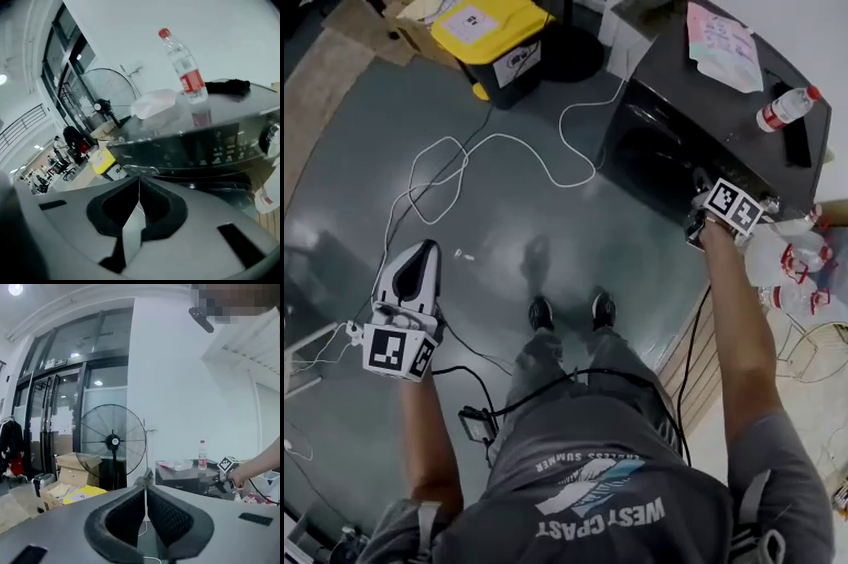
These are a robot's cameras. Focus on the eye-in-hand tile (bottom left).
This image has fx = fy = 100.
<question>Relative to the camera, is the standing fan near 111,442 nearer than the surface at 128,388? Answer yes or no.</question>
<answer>Yes</answer>
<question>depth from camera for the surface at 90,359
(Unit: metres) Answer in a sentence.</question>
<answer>The surface at 90,359 sits about 1.76 metres away.</answer>
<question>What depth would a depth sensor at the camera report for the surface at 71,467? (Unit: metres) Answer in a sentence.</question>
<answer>I'd say 1.15 metres.</answer>
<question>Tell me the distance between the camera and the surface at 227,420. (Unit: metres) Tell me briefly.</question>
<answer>1.29 metres, roughly.</answer>
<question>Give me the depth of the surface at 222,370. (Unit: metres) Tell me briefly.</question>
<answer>1.38 metres.</answer>
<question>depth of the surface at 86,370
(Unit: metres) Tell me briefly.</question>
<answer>Looks like 1.85 metres.</answer>
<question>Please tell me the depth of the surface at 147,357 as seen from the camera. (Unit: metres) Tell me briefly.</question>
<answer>1.46 metres from the camera.</answer>
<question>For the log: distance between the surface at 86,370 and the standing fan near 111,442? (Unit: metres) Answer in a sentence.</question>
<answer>It comes to 1.64 metres.</answer>
